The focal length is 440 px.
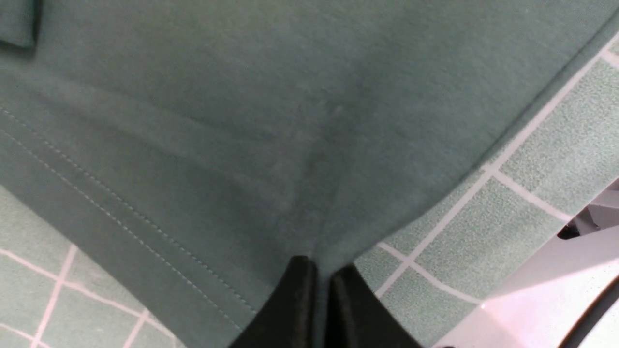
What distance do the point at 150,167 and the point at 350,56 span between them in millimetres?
72

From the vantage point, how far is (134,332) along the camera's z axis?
0.215m

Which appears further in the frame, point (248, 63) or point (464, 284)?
point (464, 284)

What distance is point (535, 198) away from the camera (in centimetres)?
16.9

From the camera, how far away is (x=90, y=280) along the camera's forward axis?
0.659ft

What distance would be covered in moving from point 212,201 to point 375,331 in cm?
7.9

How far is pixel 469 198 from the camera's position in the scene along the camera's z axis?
17.2 cm

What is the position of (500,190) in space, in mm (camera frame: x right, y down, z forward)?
(72, 4, 168)

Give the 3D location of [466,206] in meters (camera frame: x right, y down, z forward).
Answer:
(0.061, 0.011, 0.173)

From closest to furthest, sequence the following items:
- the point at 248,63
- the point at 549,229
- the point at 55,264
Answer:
the point at 248,63
the point at 549,229
the point at 55,264

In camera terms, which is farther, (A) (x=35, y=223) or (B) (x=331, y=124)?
(A) (x=35, y=223)

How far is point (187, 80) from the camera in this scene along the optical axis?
130 millimetres

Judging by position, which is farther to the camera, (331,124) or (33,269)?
(33,269)

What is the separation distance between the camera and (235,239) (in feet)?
0.467

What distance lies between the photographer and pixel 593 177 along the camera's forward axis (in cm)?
16.5

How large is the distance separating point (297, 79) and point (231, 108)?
2.2cm

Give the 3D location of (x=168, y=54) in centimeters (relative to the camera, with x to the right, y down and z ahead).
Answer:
(-4.2, -3.7, 12.8)

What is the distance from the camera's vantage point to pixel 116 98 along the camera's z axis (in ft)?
0.442

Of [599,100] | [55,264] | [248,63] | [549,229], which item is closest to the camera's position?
[248,63]

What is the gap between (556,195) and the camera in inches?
6.62

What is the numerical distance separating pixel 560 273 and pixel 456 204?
0.090 m

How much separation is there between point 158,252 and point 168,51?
6.5 cm

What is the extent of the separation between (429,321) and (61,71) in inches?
6.92
